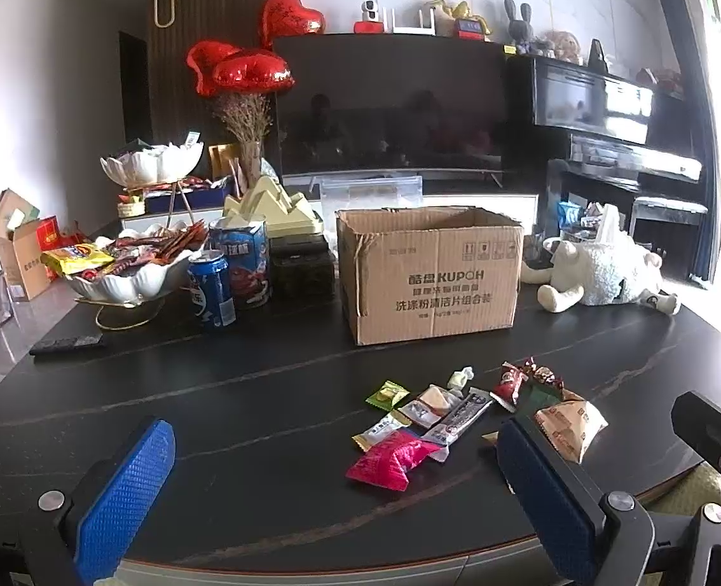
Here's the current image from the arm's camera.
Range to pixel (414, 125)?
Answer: 181.7 cm
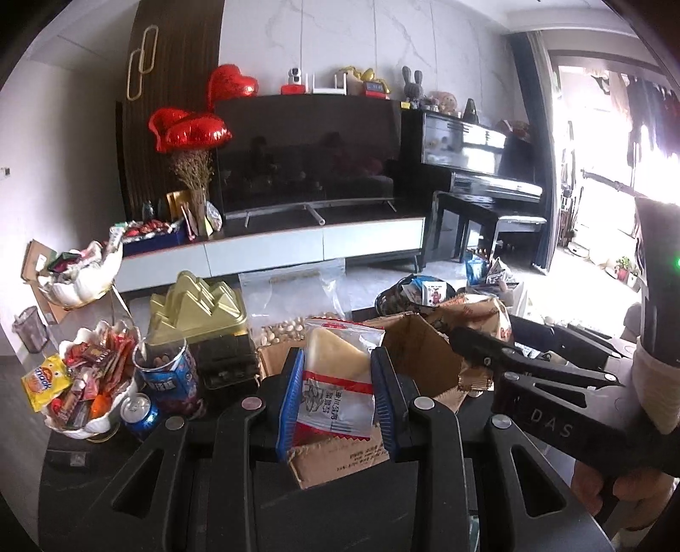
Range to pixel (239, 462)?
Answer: 5.4 cm
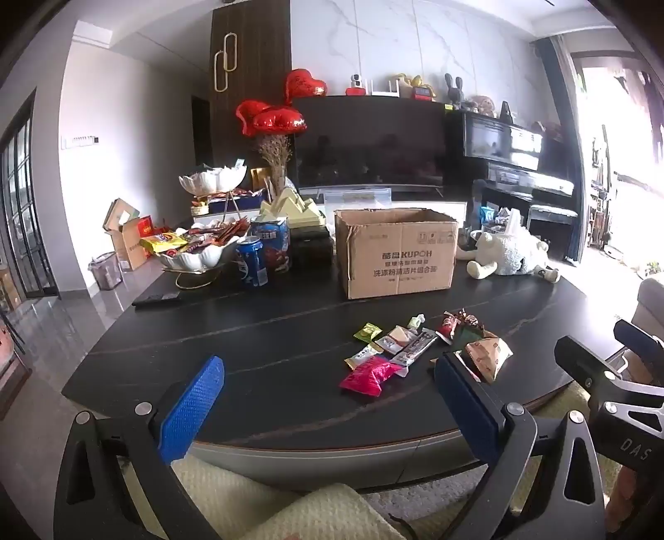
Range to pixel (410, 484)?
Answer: 34.6 cm
